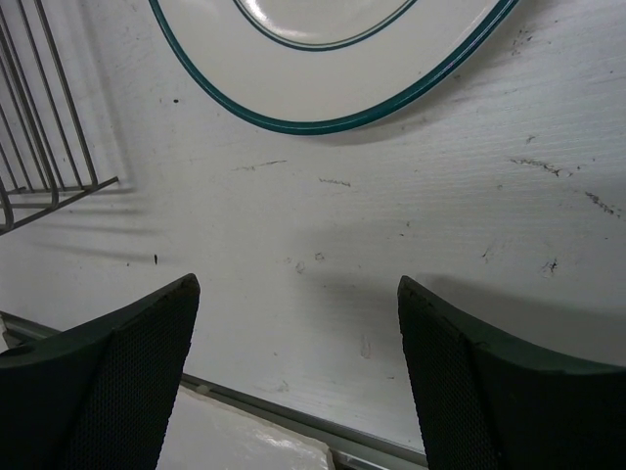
Query: So how far away from us is the spot at pixel (x=298, y=159) in this picture? Use inches. A rough figure will do. Digits only.
Result: 7
Query: The spot at pixel (x=215, y=46) or the spot at pixel (x=80, y=170), farther from camera?
Result: spot at pixel (x=80, y=170)
Query: Straight-line distance, the spot at pixel (x=610, y=71) to the spot at pixel (x=215, y=46)? Use inches. A rough figure will do. Digits only.
Result: 6
Query: Which has more distance from the camera: the spot at pixel (x=610, y=71) or the spot at pixel (x=396, y=170)?
Result: spot at pixel (x=396, y=170)
Query: If you measured from the camera, would the spot at pixel (x=43, y=206) or the spot at pixel (x=480, y=113) be closer?
Result: spot at pixel (x=480, y=113)
